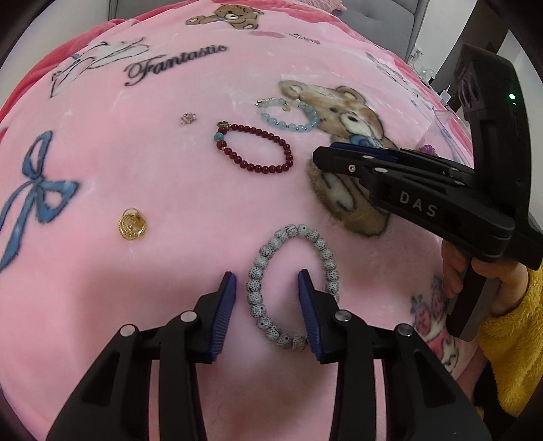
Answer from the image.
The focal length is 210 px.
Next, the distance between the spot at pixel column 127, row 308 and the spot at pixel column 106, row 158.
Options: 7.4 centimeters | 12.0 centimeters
12.0 centimeters
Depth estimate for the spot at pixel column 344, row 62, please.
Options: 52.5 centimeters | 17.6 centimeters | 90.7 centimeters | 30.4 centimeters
30.4 centimeters
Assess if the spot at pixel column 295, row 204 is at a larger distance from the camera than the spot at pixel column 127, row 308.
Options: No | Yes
Yes
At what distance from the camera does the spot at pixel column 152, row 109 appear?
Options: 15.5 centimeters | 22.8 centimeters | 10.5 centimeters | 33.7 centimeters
15.5 centimeters
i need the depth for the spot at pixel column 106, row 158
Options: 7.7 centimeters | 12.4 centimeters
12.4 centimeters
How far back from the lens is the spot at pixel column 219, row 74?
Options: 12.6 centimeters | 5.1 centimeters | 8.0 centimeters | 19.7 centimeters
19.7 centimeters
